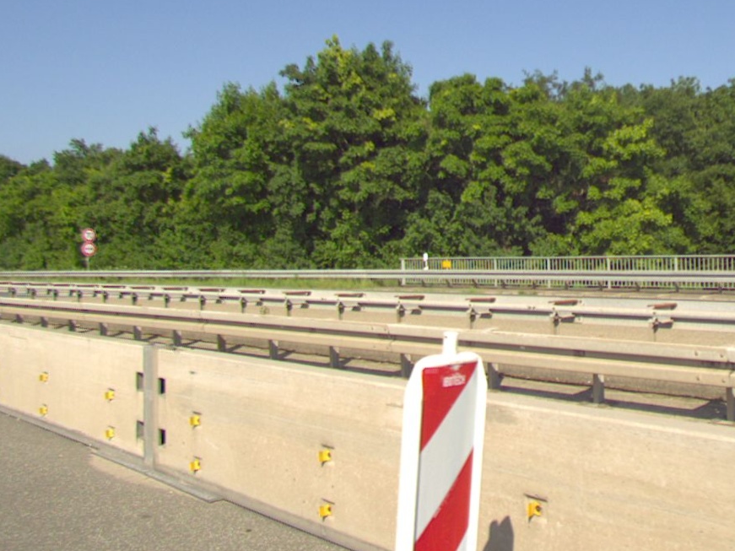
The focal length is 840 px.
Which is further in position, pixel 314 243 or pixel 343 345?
pixel 314 243

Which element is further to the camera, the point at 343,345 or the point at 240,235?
the point at 240,235

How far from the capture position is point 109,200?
56.9 metres

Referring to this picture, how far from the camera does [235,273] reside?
43.5 metres

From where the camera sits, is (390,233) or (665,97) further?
(665,97)

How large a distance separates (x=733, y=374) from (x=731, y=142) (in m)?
42.6

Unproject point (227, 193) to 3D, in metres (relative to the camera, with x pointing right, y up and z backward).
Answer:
(-6.28, 3.73, -40.86)

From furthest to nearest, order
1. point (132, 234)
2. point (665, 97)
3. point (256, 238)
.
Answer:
point (132, 234), point (665, 97), point (256, 238)

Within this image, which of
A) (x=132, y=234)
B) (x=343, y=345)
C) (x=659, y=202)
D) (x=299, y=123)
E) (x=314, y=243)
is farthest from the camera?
(x=132, y=234)

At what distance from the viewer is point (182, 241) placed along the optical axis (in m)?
48.7

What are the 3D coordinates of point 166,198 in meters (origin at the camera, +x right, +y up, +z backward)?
(-11.19, 4.34, -51.15)

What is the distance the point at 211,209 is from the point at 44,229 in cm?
2942

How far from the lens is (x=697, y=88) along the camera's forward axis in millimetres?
50071

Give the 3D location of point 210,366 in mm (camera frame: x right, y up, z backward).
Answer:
(-2011, -1166, -11769)

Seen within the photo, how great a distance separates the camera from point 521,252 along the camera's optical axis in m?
34.3

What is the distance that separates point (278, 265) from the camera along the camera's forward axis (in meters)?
41.1

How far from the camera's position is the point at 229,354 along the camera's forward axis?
1267 cm

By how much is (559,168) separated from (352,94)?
965cm

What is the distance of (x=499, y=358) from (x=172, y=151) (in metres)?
46.7

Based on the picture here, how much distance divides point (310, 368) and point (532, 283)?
55.8ft

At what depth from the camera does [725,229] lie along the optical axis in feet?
140

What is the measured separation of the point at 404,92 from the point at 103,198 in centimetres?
2746

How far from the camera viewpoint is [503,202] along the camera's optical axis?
32.2 m
